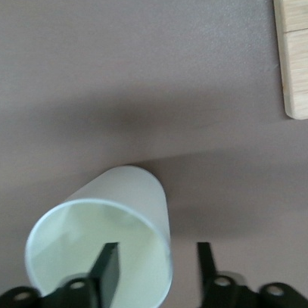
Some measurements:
The cup at column 131, row 188 is located 0.041 metres from the end effector's fingertips.
